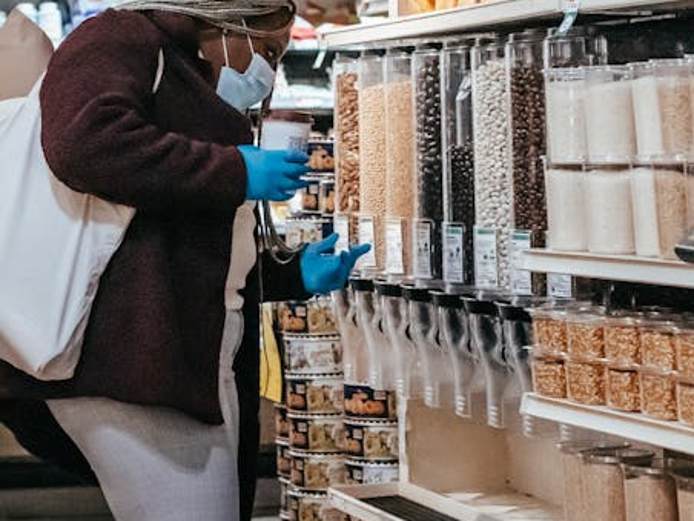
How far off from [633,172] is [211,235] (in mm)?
775

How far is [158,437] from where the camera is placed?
2.67 meters

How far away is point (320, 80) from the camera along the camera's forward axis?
22.0ft

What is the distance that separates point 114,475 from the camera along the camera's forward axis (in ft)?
8.75

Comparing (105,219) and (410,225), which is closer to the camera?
(105,219)

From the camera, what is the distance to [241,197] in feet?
8.89

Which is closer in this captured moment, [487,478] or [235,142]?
[235,142]

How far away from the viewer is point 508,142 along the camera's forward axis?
9.89 ft

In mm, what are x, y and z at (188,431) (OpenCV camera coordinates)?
(-285, 306, 2696)

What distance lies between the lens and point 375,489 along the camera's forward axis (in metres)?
3.71

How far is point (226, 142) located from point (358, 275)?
724 mm

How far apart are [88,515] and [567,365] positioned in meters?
3.89

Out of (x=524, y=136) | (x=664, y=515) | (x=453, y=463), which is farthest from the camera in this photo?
(x=453, y=463)

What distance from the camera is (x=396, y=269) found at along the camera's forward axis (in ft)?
11.0

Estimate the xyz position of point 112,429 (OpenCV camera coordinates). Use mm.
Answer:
(-414, 299, 2659)

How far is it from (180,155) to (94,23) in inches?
12.0

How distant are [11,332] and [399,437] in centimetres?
139

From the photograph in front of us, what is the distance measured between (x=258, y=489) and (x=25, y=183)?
12.2 ft

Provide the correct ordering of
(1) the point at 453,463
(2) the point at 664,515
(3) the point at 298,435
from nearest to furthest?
(2) the point at 664,515
(1) the point at 453,463
(3) the point at 298,435

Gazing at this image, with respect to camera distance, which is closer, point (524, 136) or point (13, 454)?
point (524, 136)

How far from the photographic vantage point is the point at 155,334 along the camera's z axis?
8.58 feet

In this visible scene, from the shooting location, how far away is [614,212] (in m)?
2.50

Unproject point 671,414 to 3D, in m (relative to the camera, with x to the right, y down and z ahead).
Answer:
(0.52, 0.24, 2.40)
